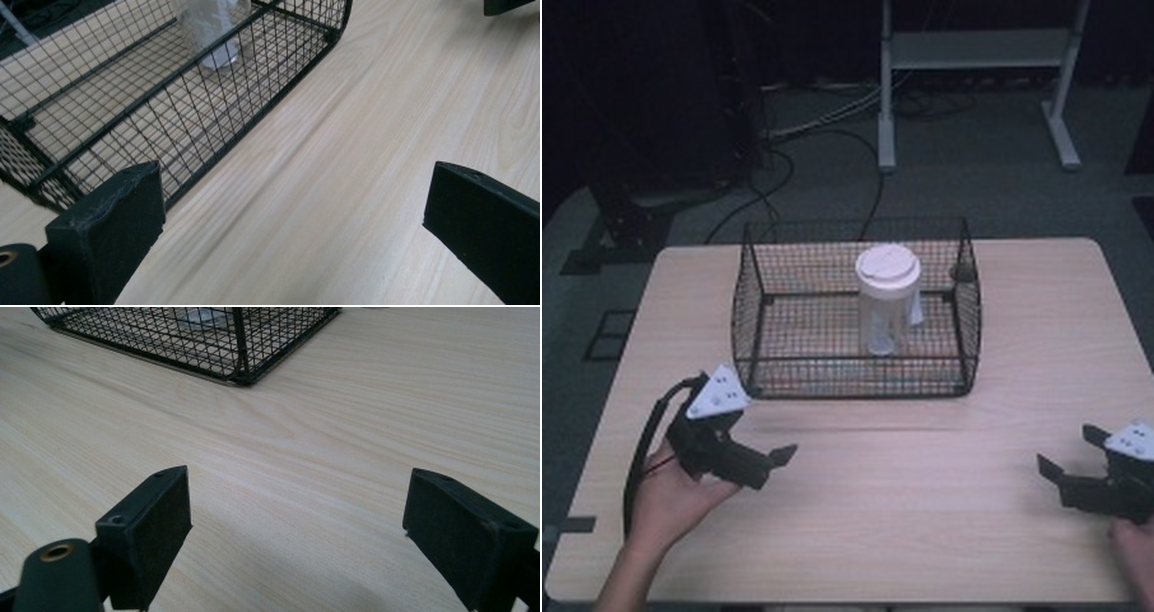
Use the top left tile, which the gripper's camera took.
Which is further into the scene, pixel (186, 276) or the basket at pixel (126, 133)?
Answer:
basket at pixel (126, 133)
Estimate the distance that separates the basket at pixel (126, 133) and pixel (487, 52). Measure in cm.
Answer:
40.2
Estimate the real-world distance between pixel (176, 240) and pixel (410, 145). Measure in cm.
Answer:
21.7
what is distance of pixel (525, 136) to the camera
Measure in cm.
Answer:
24.4
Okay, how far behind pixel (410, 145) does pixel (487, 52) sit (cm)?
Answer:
6.1
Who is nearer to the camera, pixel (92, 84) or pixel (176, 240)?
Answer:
pixel (176, 240)
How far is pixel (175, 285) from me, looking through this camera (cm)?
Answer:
19.6
